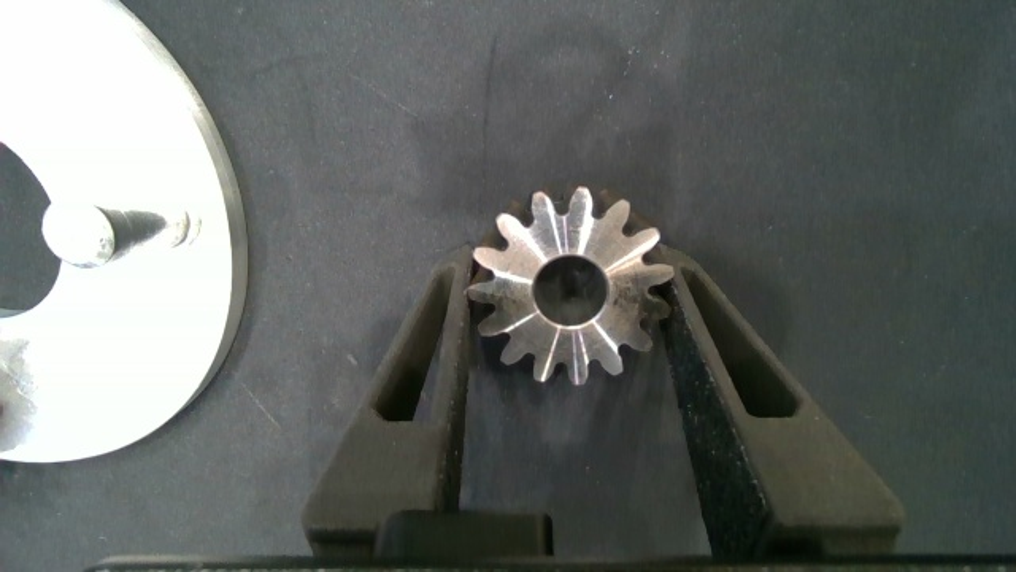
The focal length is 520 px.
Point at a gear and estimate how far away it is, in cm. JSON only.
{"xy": [565, 291], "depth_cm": 11.4}
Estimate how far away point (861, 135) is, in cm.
11.8
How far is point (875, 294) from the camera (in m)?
0.13
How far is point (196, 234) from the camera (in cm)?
12.8
